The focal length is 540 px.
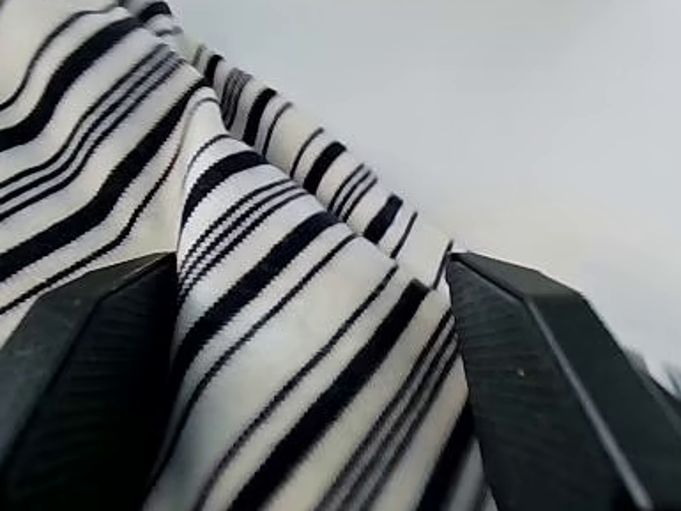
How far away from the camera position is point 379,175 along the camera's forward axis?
130 mm

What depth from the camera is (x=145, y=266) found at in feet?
0.27

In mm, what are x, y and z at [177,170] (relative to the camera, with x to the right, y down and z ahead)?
(-33, -17, 106)

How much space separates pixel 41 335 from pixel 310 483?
41 millimetres

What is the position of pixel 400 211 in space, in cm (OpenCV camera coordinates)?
(1.4, -1.0, 12.4)

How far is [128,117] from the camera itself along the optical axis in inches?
4.31

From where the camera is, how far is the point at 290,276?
0.304 ft

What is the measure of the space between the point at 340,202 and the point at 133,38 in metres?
0.06

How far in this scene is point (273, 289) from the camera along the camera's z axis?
91 mm

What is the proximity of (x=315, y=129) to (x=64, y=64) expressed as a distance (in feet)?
0.19

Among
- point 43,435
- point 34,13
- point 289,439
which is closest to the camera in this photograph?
point 43,435

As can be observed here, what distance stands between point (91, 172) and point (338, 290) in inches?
2.18

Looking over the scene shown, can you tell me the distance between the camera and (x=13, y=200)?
3.88 inches

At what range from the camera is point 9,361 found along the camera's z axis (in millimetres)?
62

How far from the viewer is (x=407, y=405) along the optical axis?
0.294 feet

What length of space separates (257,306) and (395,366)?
0.03 metres

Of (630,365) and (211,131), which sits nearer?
(630,365)

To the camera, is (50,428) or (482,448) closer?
(50,428)

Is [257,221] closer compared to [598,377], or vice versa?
[598,377]

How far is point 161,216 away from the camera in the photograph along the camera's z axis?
10.3 cm

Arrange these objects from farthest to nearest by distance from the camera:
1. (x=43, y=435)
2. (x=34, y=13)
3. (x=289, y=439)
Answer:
(x=34, y=13) > (x=289, y=439) > (x=43, y=435)

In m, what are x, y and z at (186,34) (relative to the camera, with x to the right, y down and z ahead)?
(-0.042, -0.060, 0.142)

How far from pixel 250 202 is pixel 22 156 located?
4.7 cm
